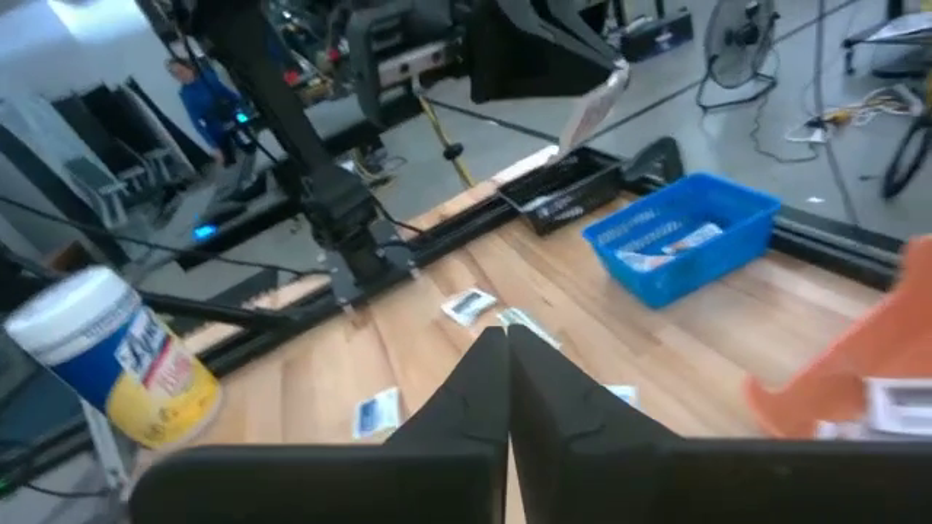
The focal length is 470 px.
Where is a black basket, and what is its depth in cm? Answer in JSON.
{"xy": [590, 189], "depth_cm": 61.9}
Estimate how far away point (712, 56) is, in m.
2.625
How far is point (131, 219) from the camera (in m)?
4.462
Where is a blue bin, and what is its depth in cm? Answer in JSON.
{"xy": [701, 201], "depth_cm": 51.5}
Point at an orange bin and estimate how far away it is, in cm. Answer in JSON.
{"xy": [884, 347], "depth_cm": 31.2}
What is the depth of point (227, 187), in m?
1.238
